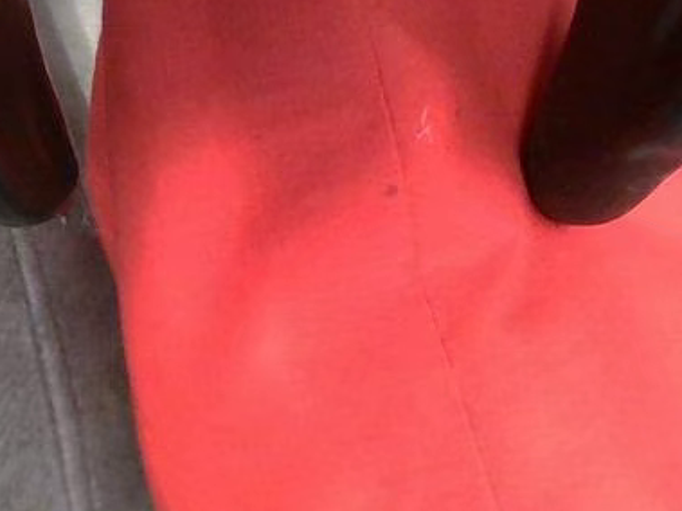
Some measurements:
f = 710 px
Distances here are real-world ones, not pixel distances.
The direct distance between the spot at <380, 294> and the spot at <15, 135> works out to 47 millimetres.
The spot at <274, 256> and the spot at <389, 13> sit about 34 millimetres from each other.
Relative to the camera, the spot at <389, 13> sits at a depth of 90 millimetres.
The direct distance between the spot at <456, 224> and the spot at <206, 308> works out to 33 millimetres.
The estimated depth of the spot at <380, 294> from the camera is 90 millimetres.
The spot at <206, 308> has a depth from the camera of 89 millimetres.
